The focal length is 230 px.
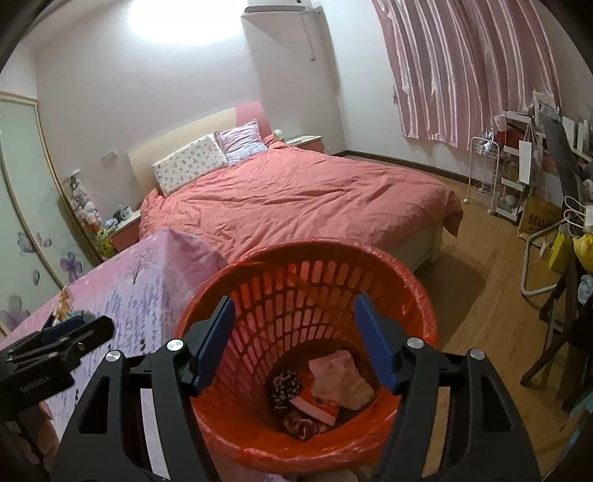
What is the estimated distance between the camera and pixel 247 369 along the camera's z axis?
12.13 inches

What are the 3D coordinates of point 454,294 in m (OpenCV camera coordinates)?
(0.770, 0.260, 0.898)

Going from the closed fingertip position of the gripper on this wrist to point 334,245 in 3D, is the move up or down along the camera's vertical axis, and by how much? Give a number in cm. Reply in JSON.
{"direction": "up", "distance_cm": 3.1}

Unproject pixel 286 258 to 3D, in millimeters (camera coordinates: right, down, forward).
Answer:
(-14, 25, 319)

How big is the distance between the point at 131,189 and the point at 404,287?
2.47m

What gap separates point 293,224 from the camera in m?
0.84

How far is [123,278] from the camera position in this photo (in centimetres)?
33.5

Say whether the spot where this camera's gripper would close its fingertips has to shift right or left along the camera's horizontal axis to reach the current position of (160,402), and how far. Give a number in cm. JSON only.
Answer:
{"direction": "left", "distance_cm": 4.0}

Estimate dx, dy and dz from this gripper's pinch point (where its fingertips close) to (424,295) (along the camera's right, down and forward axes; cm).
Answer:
(12.1, 1.5, 6.0)

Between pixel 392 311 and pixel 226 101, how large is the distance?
8.136ft

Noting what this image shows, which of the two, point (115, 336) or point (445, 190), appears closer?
point (115, 336)

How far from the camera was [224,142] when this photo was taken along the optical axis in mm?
2005

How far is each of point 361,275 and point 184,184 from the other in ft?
6.40

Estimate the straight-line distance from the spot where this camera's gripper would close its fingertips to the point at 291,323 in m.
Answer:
0.27

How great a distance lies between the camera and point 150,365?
0.06 m

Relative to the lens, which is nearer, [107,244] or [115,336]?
[115,336]

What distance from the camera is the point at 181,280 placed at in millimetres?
358

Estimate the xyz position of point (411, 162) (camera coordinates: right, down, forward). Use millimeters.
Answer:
(1281, -880, 2218)

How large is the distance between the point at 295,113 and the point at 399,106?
120.7cm

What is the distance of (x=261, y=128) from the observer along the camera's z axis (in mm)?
2196

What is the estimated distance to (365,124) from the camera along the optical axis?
8.134 feet

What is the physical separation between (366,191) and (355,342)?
69.8cm

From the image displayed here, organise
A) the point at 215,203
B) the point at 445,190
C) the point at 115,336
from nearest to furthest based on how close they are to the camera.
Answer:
the point at 115,336
the point at 445,190
the point at 215,203

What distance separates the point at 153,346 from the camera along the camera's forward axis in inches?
7.82

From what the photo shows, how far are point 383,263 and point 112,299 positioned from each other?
42.1 cm

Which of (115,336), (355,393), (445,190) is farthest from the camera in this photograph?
(445,190)

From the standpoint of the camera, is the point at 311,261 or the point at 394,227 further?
the point at 394,227
